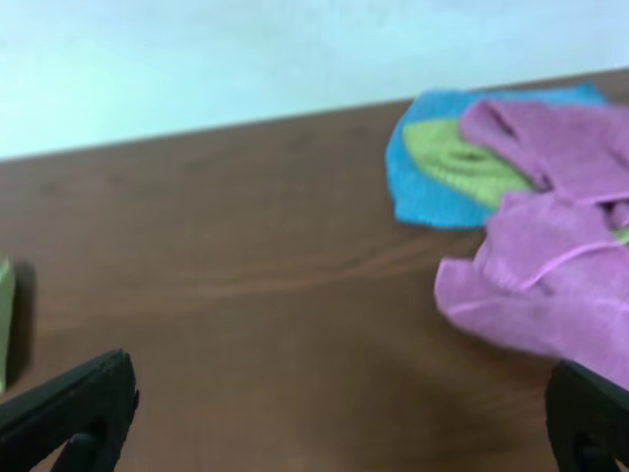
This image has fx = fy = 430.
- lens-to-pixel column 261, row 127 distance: 25.4in.
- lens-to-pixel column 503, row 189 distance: 16.8in.
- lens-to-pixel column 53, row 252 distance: 19.0in.
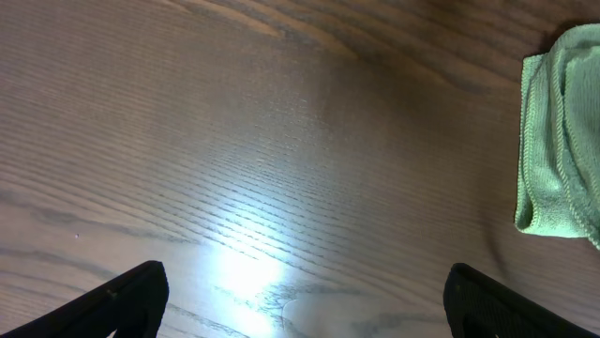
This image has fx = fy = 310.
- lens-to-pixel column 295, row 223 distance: 10.0in.
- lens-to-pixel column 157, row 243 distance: 10.3in.
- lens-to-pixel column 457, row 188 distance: 9.5in.
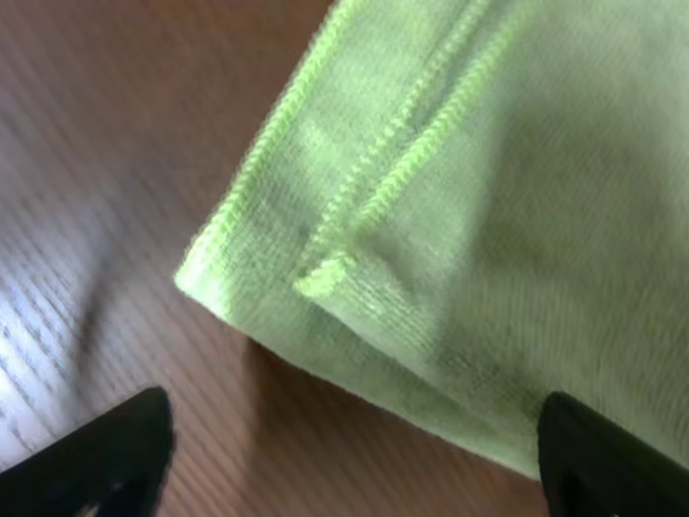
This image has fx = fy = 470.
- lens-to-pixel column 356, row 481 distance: 5.4in.
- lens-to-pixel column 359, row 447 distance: 5.4in.
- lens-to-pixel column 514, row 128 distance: 5.1in.
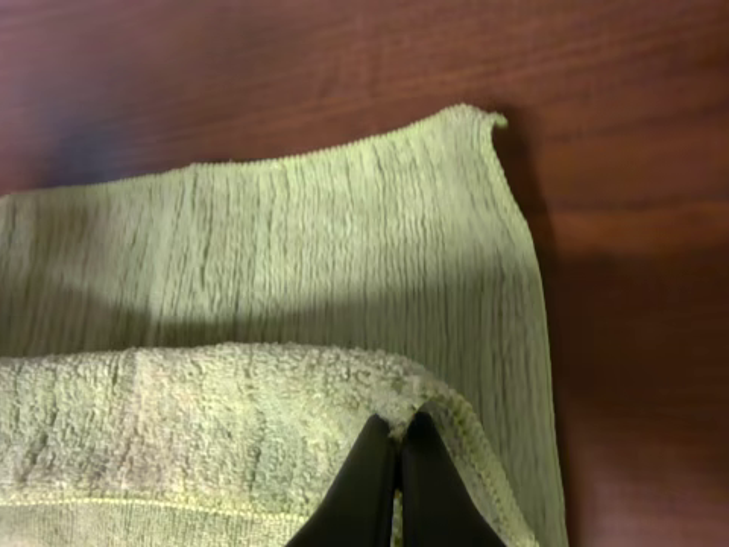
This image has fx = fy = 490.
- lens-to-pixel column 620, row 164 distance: 6.4in.
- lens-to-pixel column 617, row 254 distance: 6.1in.
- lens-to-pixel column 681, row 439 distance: 5.3in.
